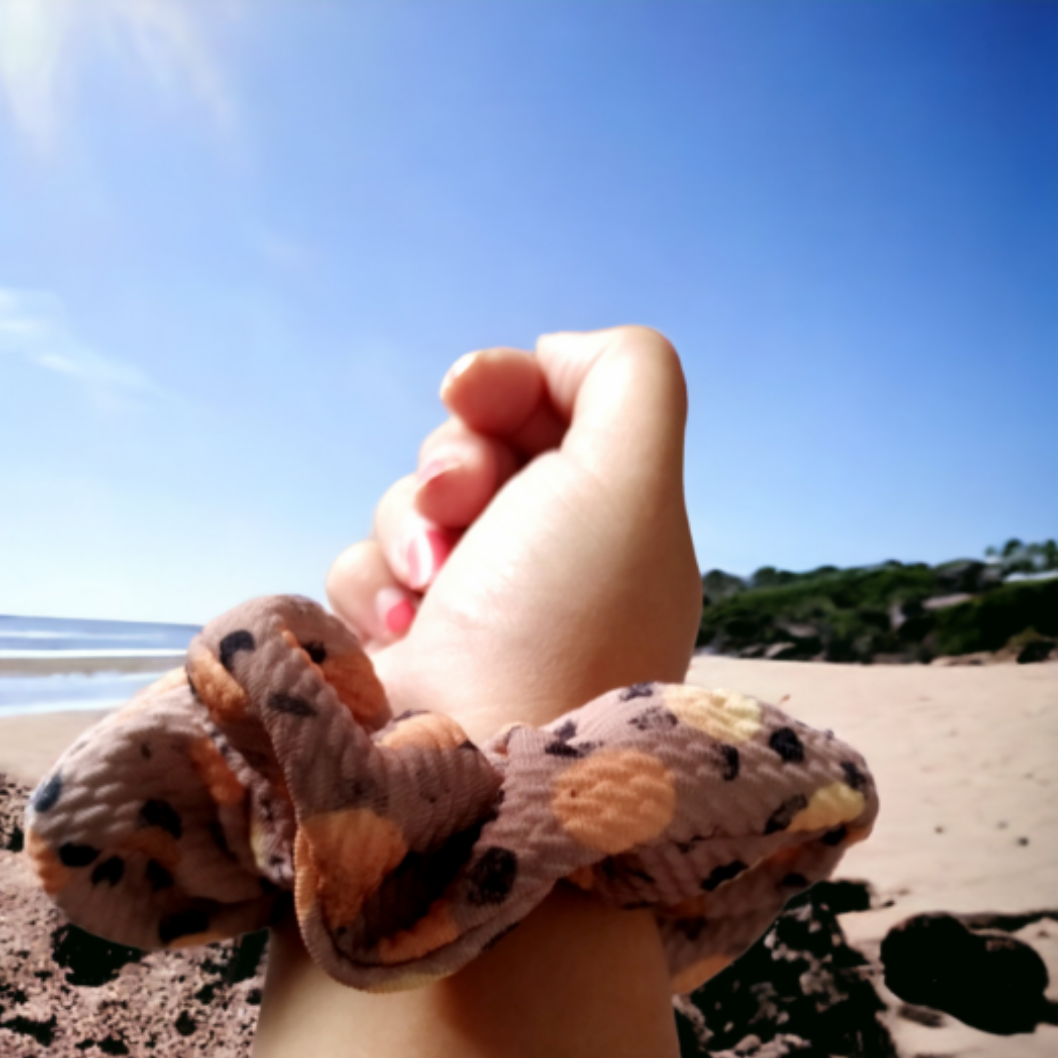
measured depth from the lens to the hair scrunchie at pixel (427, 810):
106 millimetres.
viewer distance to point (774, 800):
117 millimetres.
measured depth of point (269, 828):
113 millimetres.
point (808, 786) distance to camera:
120 millimetres.
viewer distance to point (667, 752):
116 millimetres.
